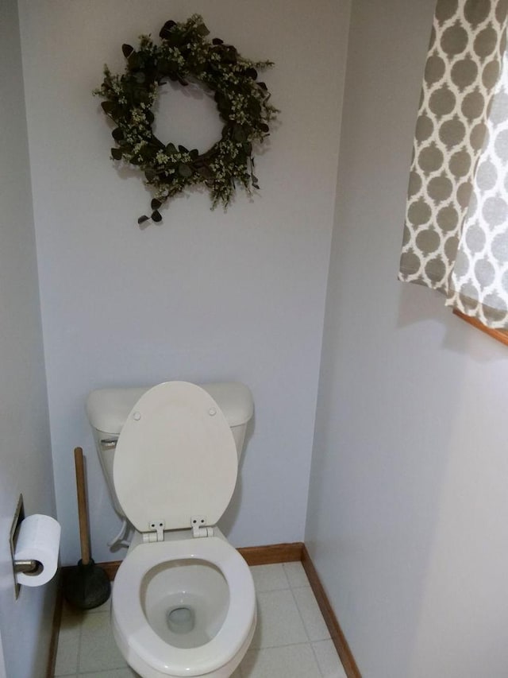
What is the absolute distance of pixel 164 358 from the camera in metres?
1.83

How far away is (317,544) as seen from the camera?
6.70 ft

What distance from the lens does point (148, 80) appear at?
4.92 feet

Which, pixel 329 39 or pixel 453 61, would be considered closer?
pixel 453 61

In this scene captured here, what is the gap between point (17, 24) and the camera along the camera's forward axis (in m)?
1.43

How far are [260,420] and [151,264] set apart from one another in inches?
26.2

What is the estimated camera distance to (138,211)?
1664 mm

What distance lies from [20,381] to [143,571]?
634 millimetres

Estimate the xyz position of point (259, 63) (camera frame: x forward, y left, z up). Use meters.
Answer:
(1.57, -0.01, 0.76)

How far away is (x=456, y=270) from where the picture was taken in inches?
36.1

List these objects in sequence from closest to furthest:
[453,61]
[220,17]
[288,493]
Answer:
1. [453,61]
2. [220,17]
3. [288,493]

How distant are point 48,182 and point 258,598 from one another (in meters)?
1.54

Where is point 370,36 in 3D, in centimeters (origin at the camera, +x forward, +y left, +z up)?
(149, -31, 79)

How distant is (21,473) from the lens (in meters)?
1.30

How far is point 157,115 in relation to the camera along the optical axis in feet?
5.24

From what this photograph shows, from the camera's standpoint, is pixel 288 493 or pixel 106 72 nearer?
pixel 106 72

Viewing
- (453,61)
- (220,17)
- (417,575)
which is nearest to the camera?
(453,61)

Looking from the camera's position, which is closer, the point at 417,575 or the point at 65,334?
the point at 417,575

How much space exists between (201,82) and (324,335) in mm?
865

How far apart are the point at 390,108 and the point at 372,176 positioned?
17 cm

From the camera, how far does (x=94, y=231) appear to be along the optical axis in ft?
5.42

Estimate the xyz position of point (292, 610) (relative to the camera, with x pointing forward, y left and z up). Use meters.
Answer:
(1.97, -0.13, -0.94)

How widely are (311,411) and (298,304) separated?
1.32 ft
